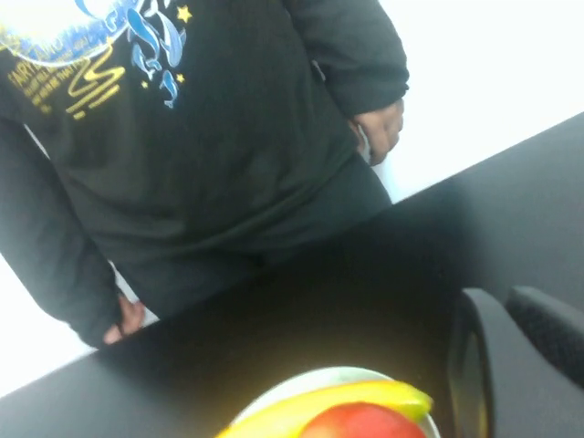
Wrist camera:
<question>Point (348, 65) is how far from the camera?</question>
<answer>63.8 cm</answer>
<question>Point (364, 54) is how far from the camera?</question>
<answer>63.3 cm</answer>
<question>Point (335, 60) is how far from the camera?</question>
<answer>64.1 cm</answer>
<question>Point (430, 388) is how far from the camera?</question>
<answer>44.5 cm</answer>
